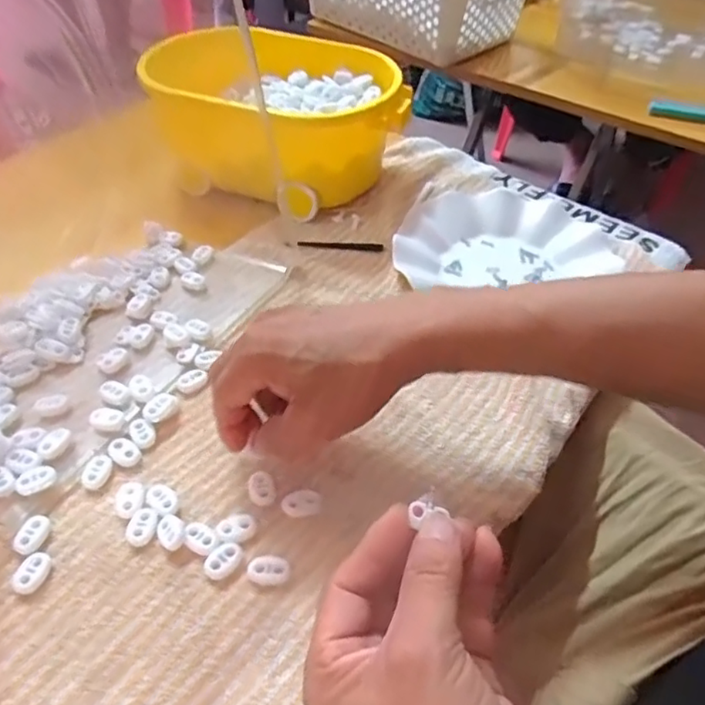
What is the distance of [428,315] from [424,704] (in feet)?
0.594

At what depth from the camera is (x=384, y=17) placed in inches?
32.96

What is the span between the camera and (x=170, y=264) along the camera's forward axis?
50.7 centimetres

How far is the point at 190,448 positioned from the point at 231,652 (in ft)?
0.424

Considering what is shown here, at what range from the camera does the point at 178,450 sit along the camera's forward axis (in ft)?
1.285

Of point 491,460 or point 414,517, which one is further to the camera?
point 491,460

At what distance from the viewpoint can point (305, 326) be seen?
326mm

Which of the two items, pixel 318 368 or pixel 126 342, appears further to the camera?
pixel 126 342

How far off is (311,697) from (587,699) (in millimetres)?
172

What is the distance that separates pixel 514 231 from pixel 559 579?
29.9 cm

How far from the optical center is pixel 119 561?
0.342 metres

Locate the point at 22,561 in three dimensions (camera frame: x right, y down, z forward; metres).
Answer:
(-0.181, 0.115, 0.338)

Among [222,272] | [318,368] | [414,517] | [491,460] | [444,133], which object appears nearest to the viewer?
[414,517]

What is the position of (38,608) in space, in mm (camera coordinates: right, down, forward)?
(-166, 136, 325)

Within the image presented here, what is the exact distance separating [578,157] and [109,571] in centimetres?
142.1

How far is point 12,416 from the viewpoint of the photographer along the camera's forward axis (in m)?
0.397

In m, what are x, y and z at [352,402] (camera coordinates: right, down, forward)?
(0.000, 0.026, 0.321)

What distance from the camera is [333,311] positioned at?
0.342m

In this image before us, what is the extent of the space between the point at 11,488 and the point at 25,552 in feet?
0.131

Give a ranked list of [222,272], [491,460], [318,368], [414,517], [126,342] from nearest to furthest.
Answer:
[414,517] → [318,368] → [491,460] → [126,342] → [222,272]

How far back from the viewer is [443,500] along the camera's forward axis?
36.8 cm

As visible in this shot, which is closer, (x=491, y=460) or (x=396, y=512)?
(x=396, y=512)

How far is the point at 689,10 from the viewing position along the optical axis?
3.468 ft
